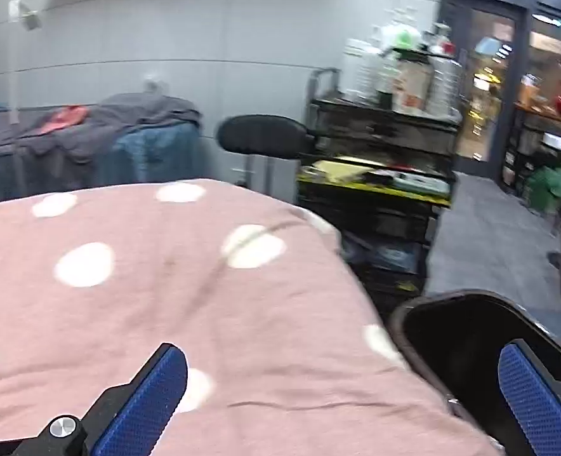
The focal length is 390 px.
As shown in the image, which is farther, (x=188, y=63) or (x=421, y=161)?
(x=188, y=63)

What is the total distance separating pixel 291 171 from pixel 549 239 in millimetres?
2478

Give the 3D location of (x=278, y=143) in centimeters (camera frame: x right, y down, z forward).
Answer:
(-1.0, -25.8, 118.5)

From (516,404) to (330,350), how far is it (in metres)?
0.203

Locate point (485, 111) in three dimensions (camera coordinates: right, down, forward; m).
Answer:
(2.267, -1.346, 3.831)

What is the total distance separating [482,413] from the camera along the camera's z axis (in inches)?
18.93

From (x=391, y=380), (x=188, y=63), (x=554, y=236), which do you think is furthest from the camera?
(x=554, y=236)

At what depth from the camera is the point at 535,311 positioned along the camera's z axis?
1.553 metres

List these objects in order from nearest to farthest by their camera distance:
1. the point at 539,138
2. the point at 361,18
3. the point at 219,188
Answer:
the point at 219,188 → the point at 361,18 → the point at 539,138

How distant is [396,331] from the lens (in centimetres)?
39.0

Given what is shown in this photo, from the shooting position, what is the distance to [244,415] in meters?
0.230

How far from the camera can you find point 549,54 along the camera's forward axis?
329.7 centimetres

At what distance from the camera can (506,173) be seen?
12.329 feet

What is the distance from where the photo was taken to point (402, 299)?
0.853m

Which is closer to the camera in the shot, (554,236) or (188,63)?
(188,63)

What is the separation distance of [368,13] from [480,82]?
3.364 m

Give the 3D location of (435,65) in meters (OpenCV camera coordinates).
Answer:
(0.334, -0.368, 0.766)

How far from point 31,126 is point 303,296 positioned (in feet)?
3.403

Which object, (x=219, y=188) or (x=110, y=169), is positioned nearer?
(x=219, y=188)

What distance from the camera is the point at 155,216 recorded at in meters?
0.475

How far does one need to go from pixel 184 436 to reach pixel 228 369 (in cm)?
9.0

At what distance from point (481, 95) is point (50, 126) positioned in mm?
4239

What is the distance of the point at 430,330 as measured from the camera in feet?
1.505
